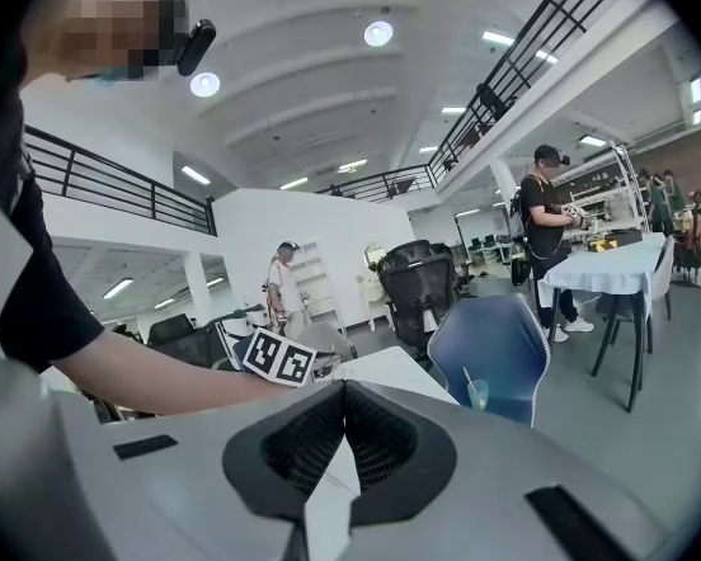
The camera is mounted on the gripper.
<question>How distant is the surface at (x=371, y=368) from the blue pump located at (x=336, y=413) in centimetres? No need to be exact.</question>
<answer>No blue pump in view</answer>
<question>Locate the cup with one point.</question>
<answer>(x=478, y=396)</answer>
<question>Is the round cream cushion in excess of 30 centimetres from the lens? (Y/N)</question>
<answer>No round cream cushion in view</answer>
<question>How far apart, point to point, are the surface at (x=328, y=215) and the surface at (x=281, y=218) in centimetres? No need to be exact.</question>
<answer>90</answer>
